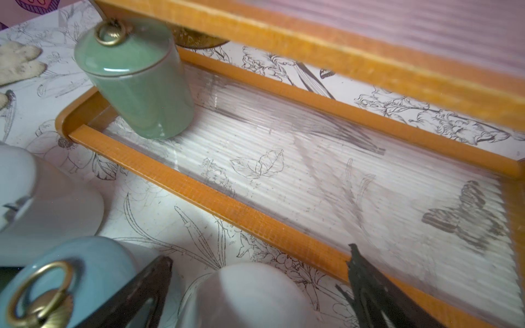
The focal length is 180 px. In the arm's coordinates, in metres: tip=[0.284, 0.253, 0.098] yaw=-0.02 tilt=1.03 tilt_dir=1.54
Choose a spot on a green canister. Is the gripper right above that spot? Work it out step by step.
Green canister: at (126, 55)
Where the gripper would land: (257, 275)
Gap right in the image ≈ -0.110 m
Gap up in the image ≈ 0.140 m
Image right, in the arm's axes = (cos(yaw), sin(yaw)) = (cos(-0.02), sin(-0.02)) = (1.000, -0.020)
Image up, in the arm's axes = (-sin(yaw), cos(yaw)) = (0.020, 1.000)
Move = gap right · image right + gap up · image up = -0.110 · (1.000, -0.020) + 0.140 · (0.020, 1.000) = (-0.107, 0.142) m
Target = tip + move = (0.284, 0.253) + (-0.107, 0.142) = (0.177, 0.395) m
Distance to move = √((-0.107)² + 0.142²) = 0.178 m
Lined up (within 0.02 m)? 0.178 ≥ 0.02, so no
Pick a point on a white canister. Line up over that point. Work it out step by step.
White canister: at (52, 207)
Where the gripper would land: (257, 275)
Gap right in the image ≈ -0.155 m
Gap up in the image ≈ 0.036 m
Image right, in the arm's axes = (cos(yaw), sin(yaw)) = (cos(-0.02), sin(-0.02)) = (1.000, -0.020)
Image up, in the arm's axes = (-sin(yaw), cos(yaw)) = (0.020, 1.000)
Move = gap right · image right + gap up · image up = -0.155 · (1.000, -0.020) + 0.036 · (0.020, 1.000) = (-0.154, 0.039) m
Target = tip + move = (0.284, 0.253) + (-0.154, 0.039) = (0.130, 0.292) m
Distance to move = √((-0.154)² + 0.039²) = 0.159 m
Already lined up (within 0.02 m)? 0.159 ≥ 0.02, so no
